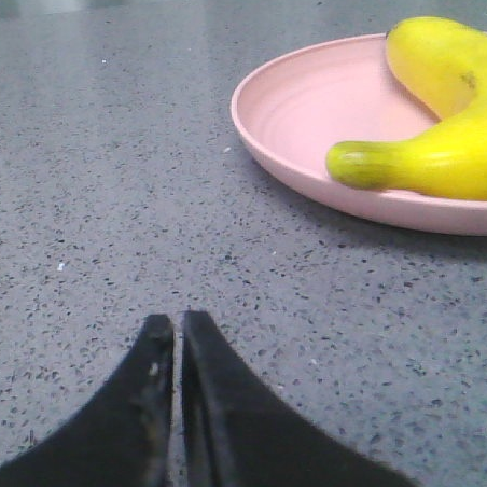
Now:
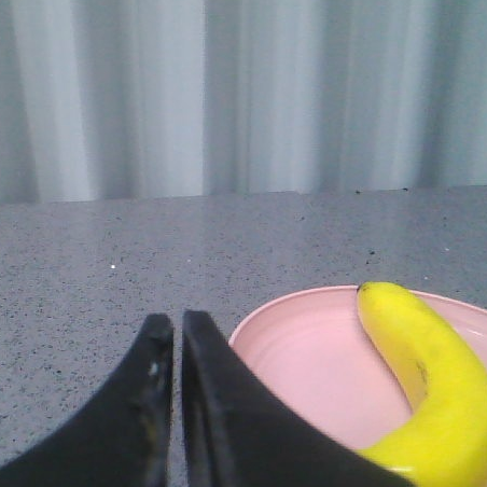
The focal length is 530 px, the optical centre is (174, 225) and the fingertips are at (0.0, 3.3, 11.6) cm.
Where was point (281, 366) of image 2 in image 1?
[292, 125]
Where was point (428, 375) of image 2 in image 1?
[477, 80]
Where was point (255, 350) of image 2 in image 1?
[261, 113]
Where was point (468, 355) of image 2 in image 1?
out of view
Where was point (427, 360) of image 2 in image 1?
[475, 68]
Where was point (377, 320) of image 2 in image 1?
[412, 53]
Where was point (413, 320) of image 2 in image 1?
[458, 38]
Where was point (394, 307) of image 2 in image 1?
[435, 32]
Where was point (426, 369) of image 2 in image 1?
[474, 76]
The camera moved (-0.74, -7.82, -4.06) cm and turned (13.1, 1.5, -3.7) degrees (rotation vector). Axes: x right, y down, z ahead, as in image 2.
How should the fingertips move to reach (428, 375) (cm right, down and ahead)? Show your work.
Match in image 1: (477, 80)
Lens distortion: small
With the camera's turn undone = (477, 80) rotated by (-13.1, -1.5, 3.7) degrees = (454, 224)
Shift in y = 224 - 375 = -151 px
Pixels from centre = 224 - 225 = -1 px
Depth = (focal length * move down - pixels from centre * move ahead) / shift = (530 * (-7.82) - (-1) * (-4.06)) / (-151) = (-4144.6 - 4.06) / (-151) = -4148.66 / (-151) = 27.5 cm
Right of the camera = (x - centre x) * depth / focal length = (428 - 174) * 27.5 / 530 = 13.2 cm
Down from the camera = (y - centre y) * depth / focal length = (375 - 225) * 27.5 / 530 = 7.8 cm
From the fingertips = (right, down, depth) - fingertips = (13.2, 7.8, 27.5) - (0.0, 3.3, 11.6) = (13.2, 4.5, 15.9) cm
Is that point where the fingertips would close? no
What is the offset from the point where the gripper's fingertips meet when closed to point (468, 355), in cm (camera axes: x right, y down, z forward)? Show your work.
Match in image 1: out of view, so can't triangulate
Depth ~ 28.8 cm
Right of the camera ~ 15.8 cm
Down from the camera ~ 7.0 cm
From the fingertips = (right, down, depth) - fingertips = (15.8, 7.0, 28.8) - (0.0, 3.3, 11.6) = (15.8, 3.7, 17.2) cm
Is that point where the fingertips would close? no
